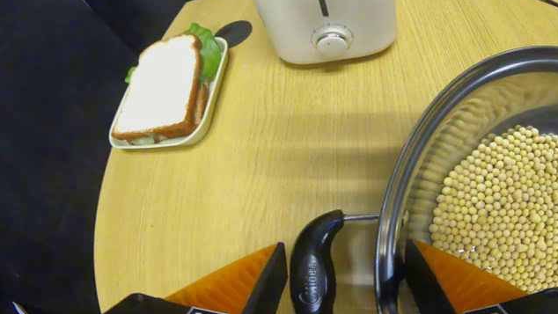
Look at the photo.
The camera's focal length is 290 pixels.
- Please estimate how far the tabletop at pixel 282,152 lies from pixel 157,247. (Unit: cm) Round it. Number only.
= 14
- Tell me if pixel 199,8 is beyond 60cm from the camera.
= No.
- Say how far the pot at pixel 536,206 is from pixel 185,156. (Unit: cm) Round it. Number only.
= 28
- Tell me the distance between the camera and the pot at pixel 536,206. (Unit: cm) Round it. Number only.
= 13
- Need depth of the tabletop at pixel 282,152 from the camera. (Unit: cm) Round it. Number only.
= 21
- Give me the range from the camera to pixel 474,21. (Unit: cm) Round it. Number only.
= 21
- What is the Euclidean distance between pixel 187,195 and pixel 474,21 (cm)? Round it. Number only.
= 34
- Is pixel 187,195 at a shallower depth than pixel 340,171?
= No.
